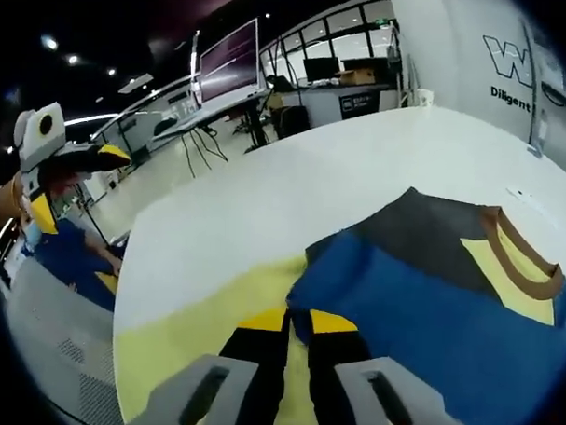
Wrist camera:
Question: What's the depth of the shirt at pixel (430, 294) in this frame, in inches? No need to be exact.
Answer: about 4 in

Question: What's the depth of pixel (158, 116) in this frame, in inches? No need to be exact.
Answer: about 165 in

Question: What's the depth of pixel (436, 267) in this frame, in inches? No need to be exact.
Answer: about 5 in

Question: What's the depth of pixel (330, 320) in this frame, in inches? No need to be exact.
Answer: about 4 in

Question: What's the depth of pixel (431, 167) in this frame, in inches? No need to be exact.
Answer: about 9 in

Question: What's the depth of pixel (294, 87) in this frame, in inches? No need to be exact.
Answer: about 100 in

